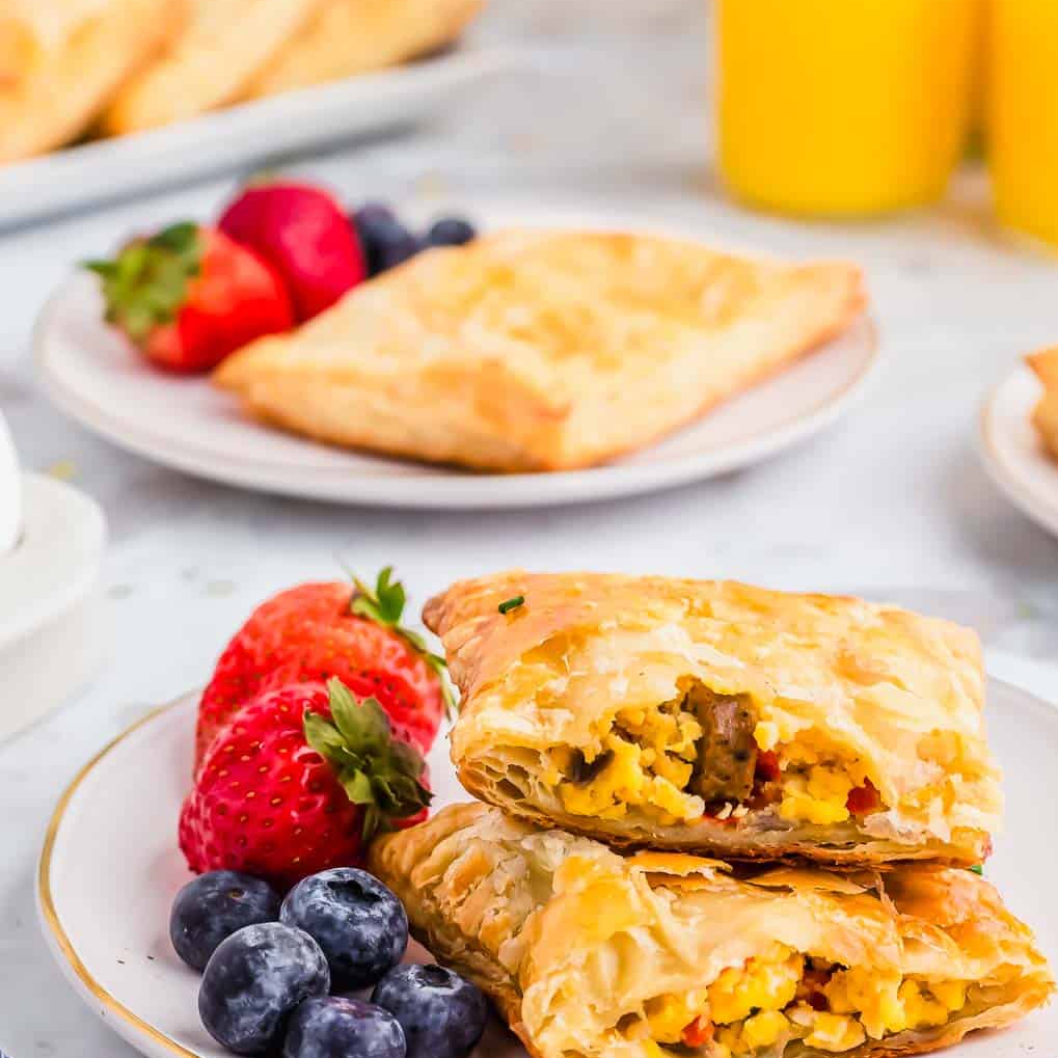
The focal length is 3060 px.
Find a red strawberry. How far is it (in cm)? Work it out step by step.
Location: (299, 787)
Endpoints: (178, 837), (405, 743)
Span in pixels = √((405 - 178)² + (837 - 743)²) = 246 px
Real span ≈ 3.9 cm
Depth = focal length · real span / span in pixels = 3060 · 3.9 / 246 = 48.5 cm
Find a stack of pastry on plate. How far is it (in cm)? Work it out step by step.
Location: (715, 834)
Endpoints: (454, 759), (1028, 931)
Span in pixels = √((1028 - 454)² + (931 - 759)²) = 599 px
Real span ≈ 9.0 cm
Depth = focal length · real span / span in pixels = 3060 · 9.0 / 599 = 46.0 cm
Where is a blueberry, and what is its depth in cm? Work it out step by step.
Location: (259, 986)
Endpoints: (215, 1039), (304, 931)
Span in pixels = √((304 - 215)² + (1039 - 931)²) = 140 px
Real span ≈ 2.0 cm
Depth = focal length · real span / span in pixels = 3060 · 2.0 / 140 = 43.7 cm
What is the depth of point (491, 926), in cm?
45.6
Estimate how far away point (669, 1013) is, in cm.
43.4
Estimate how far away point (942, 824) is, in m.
0.459
